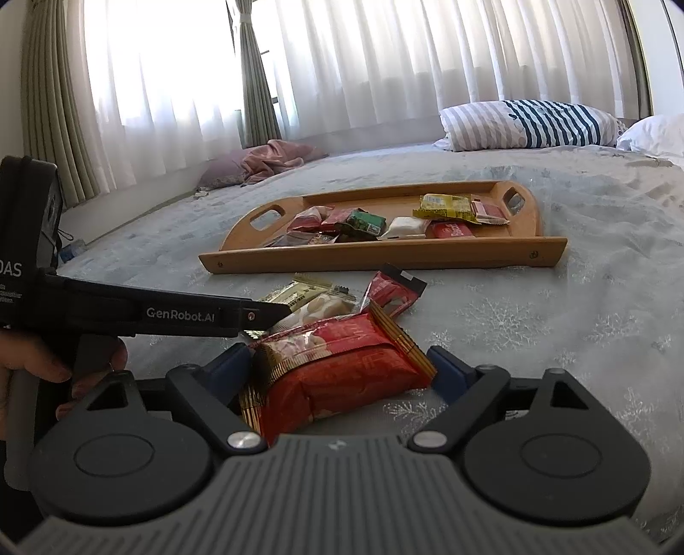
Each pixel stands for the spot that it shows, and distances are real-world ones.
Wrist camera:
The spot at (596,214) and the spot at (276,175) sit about 1.09 m from each other.
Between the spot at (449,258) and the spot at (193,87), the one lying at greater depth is the spot at (193,87).
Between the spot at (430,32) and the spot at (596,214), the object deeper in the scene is the spot at (430,32).
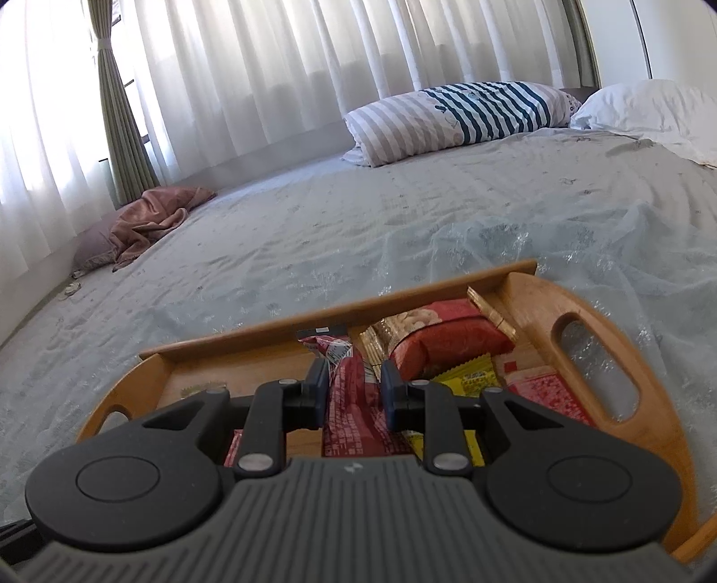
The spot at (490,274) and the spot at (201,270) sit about 0.46 m from each other.
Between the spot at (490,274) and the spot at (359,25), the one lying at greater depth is the spot at (359,25).
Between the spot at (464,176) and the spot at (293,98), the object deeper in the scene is the spot at (293,98).
